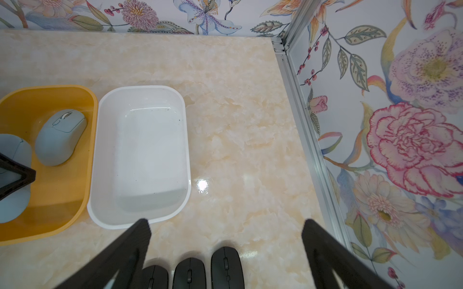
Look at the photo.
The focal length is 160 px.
Moving forward 0.1 m along where it's aimed, does the hand stay short of the white box at x=145, y=164? Yes or no?

Yes

The gripper needs to line up with the white box at x=145, y=164; what side-to-side move does that take?

0.177 m left

